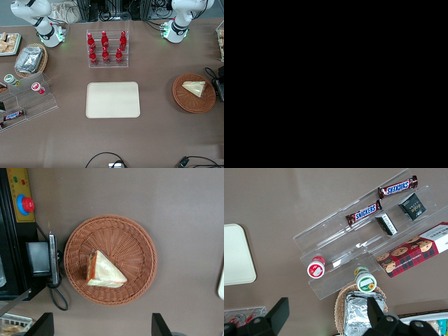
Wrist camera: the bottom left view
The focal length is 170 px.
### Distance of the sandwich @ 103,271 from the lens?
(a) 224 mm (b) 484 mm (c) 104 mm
b

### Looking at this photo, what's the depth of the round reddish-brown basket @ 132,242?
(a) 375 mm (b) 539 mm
b

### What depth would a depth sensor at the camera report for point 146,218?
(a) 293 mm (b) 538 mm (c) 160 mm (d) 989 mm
b

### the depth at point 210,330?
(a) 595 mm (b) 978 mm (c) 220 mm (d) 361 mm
a

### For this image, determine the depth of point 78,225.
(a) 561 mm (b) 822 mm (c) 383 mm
a

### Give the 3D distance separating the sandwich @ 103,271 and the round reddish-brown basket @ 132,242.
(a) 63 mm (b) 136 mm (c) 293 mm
b

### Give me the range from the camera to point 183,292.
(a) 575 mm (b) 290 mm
a

